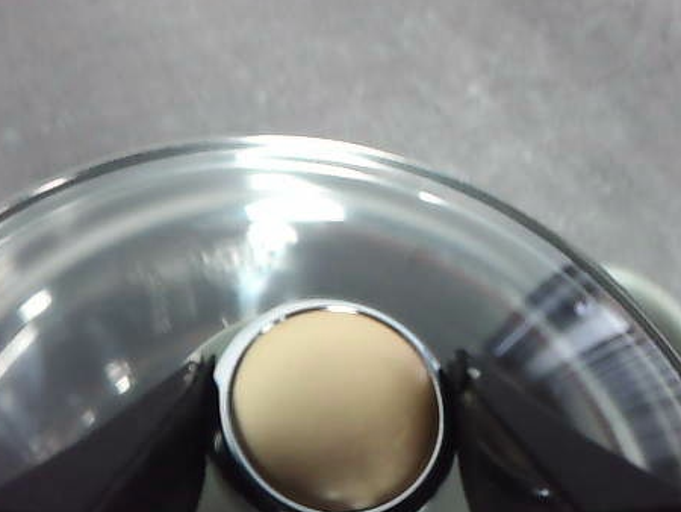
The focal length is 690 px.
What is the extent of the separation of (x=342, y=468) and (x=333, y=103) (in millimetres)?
377

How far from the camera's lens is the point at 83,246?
219 millimetres

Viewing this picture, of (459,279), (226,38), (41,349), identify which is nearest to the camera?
(41,349)

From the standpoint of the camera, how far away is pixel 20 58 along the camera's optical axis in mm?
451

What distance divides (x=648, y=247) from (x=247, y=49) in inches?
11.74

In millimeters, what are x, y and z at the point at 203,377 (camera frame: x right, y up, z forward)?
(-24, -21, 119)

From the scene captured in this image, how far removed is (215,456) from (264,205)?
126 mm

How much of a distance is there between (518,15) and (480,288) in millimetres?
392

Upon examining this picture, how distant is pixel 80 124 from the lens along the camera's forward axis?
424 mm

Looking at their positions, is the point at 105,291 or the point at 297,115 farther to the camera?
the point at 297,115

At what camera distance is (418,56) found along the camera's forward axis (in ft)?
1.66

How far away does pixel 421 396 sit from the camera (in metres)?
0.12

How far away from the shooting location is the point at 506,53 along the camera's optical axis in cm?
52.0

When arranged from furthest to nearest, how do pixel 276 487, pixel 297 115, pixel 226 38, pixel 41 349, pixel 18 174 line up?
pixel 226 38, pixel 297 115, pixel 18 174, pixel 41 349, pixel 276 487

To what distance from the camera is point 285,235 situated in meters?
0.23

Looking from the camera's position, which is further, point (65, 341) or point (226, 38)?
point (226, 38)

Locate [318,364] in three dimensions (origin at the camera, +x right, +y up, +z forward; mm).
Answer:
(-4, -19, 123)

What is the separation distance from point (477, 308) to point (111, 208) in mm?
124

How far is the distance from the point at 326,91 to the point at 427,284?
0.27 metres

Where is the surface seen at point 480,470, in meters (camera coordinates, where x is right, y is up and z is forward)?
(0.021, -0.033, 0.106)

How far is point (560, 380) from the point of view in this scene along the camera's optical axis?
0.22 m

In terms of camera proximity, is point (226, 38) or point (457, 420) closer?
point (457, 420)

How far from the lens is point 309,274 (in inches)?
9.19
